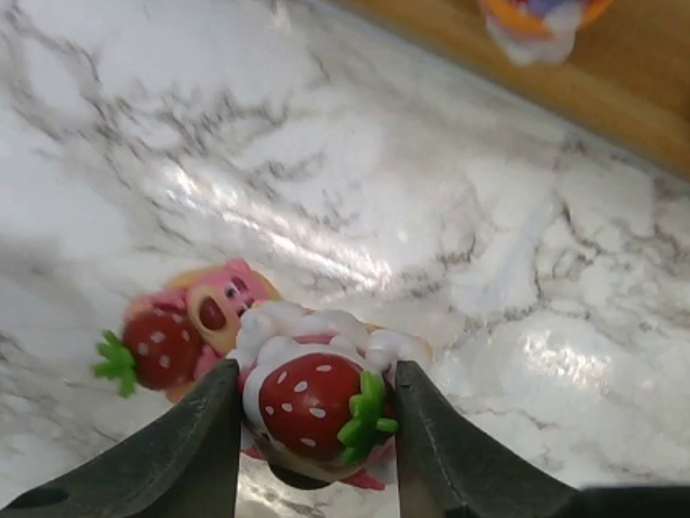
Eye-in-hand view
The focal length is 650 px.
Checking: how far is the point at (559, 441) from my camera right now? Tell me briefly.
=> The z-distance from the camera to the point at (559, 441) is 262 mm.
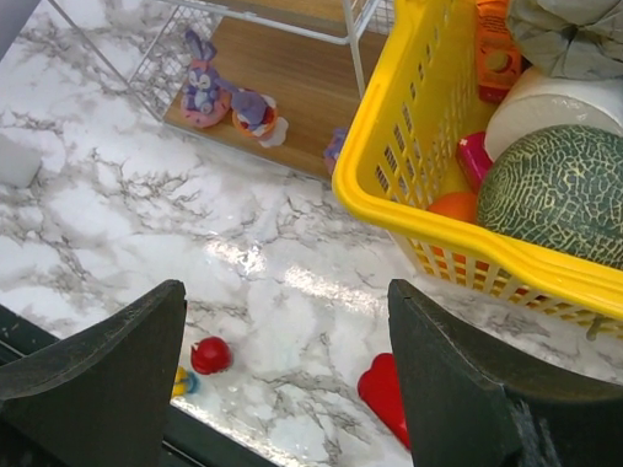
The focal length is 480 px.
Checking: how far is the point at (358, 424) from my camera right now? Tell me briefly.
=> The z-distance from the camera to the point at (358, 424) is 443 mm.
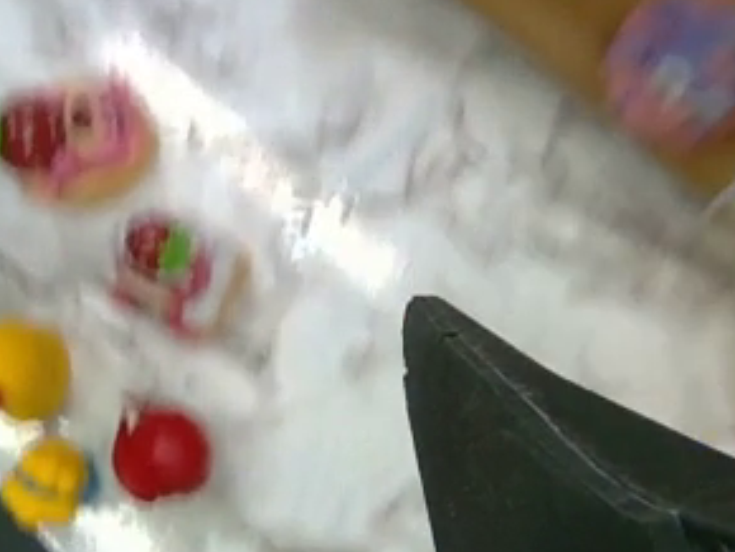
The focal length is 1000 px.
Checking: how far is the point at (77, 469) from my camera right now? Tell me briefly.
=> The z-distance from the camera to the point at (77, 469) is 356 mm.
